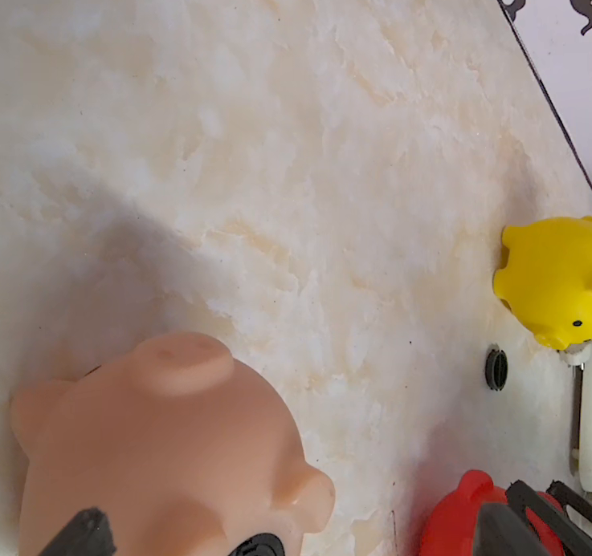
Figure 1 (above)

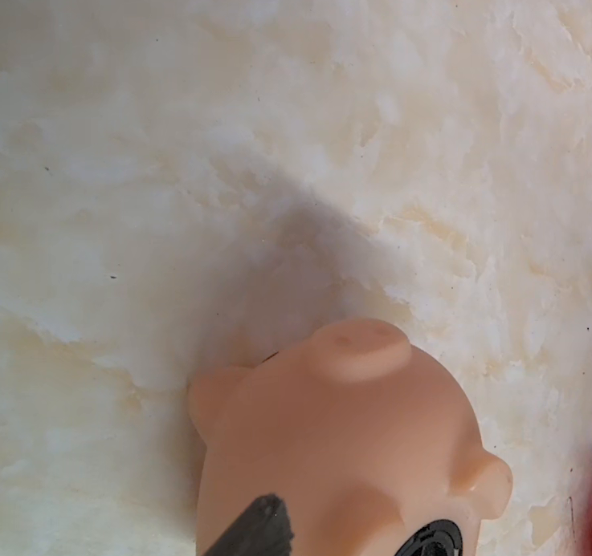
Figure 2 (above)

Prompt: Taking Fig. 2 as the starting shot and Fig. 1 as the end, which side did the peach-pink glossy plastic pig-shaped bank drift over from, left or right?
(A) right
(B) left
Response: A

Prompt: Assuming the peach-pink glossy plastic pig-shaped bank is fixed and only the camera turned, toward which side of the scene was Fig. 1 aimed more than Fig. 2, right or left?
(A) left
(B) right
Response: B

